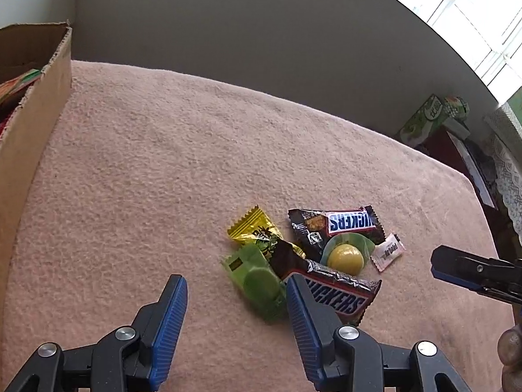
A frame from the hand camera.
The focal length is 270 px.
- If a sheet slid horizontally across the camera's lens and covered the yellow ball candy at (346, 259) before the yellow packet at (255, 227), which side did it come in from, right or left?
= right
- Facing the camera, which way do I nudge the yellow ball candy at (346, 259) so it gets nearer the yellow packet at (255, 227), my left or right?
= right
